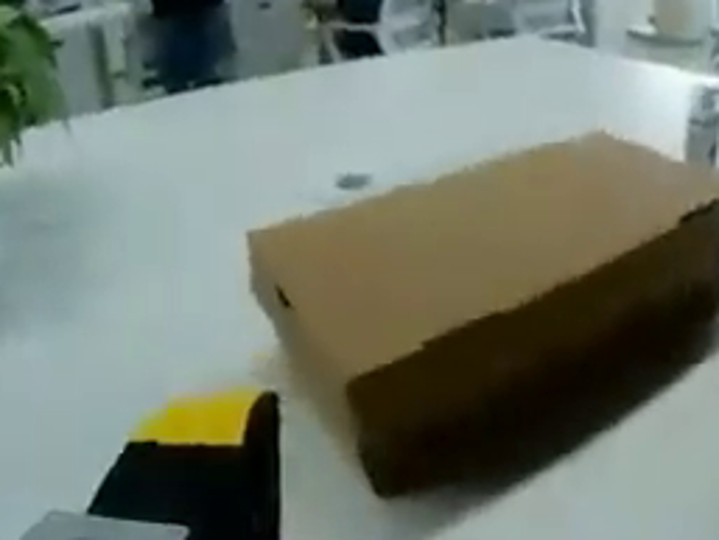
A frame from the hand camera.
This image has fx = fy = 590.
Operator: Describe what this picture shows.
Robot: A closed brown cardboard box sits on a white table, with a black and yellow gripper part at the lower left, green leaves at the upper left and a blurry room with chairs behind.
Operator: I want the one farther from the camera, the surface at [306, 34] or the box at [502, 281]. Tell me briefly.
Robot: The surface at [306, 34] is deeper.
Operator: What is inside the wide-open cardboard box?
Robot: The box is closed, not open
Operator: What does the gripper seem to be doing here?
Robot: Approaching or handling a cardboard box
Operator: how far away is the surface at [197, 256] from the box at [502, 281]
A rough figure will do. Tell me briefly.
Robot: Close to 337 mm.
